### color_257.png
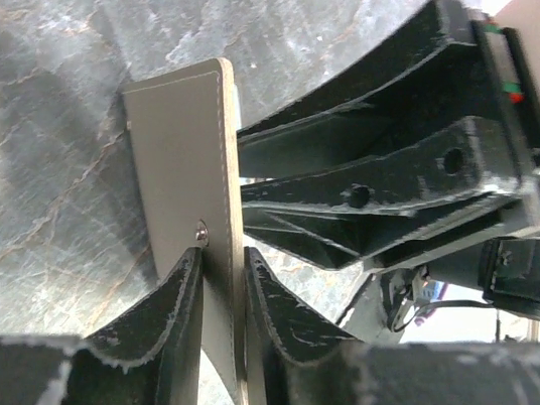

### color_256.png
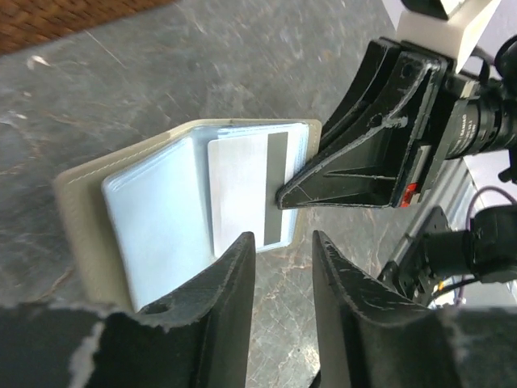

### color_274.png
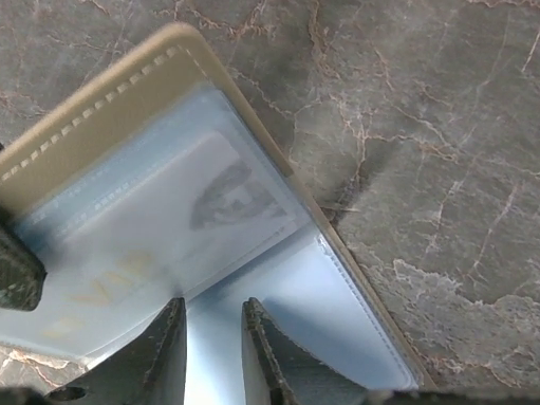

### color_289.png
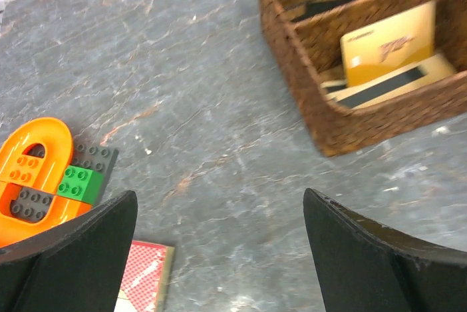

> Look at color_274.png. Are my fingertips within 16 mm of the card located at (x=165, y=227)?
Nope.
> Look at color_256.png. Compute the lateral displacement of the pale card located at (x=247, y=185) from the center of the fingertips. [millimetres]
For the pale card located at (x=247, y=185): 22 mm left.
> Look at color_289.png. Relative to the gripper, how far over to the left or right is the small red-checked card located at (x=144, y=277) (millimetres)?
Just about 66 mm left.
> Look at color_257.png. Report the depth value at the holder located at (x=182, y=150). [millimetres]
Roughly 150 mm from the viewpoint.
